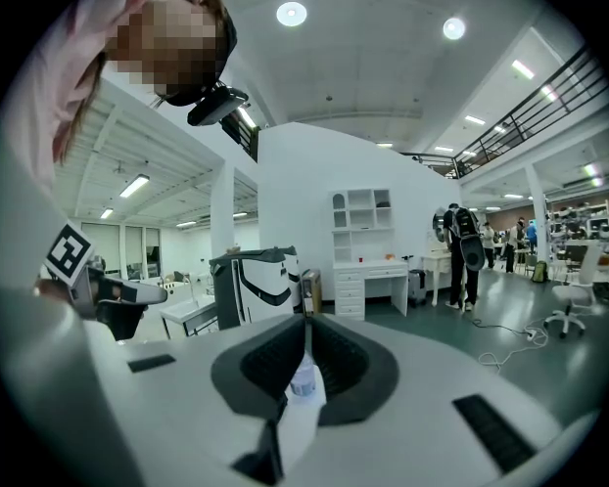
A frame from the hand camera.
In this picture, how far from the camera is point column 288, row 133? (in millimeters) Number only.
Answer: 2596
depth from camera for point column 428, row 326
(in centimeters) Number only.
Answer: 135.3
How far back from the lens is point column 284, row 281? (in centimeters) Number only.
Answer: 141.8
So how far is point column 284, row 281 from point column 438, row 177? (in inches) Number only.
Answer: 128.6
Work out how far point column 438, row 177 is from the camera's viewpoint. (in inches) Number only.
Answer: 82.6
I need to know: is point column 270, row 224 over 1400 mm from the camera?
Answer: Yes
